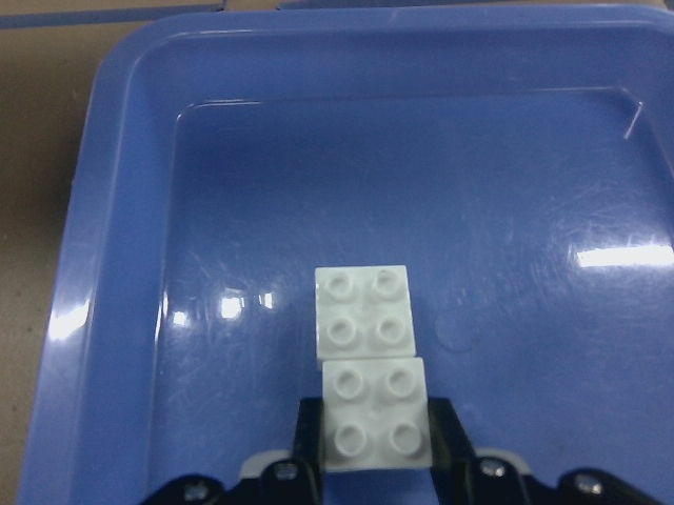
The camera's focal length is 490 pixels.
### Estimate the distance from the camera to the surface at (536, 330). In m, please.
0.184 m

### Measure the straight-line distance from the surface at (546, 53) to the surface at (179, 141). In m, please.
0.171 m

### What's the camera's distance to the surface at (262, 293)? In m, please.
0.188 m

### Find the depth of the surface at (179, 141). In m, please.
0.218 m

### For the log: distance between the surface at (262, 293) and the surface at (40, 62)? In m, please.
0.168 m

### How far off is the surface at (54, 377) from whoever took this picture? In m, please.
0.144 m

